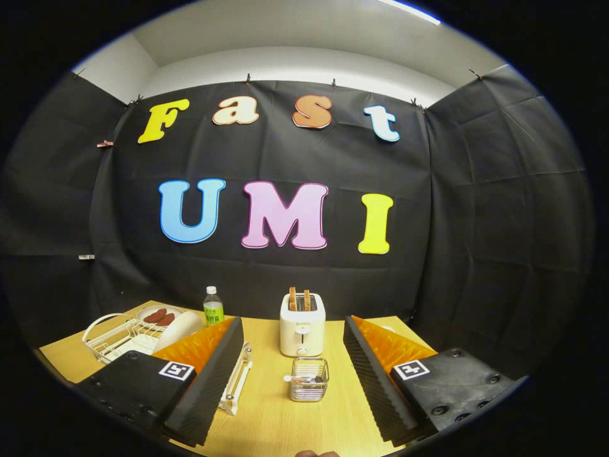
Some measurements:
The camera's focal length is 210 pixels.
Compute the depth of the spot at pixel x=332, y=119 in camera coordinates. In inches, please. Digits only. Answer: 34.1
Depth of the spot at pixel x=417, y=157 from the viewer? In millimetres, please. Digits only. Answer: 918
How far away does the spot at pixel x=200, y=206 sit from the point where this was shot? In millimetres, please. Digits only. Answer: 778
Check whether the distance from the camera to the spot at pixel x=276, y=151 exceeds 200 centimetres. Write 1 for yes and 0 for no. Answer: 0
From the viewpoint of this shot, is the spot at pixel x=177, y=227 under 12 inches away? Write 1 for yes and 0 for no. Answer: 0
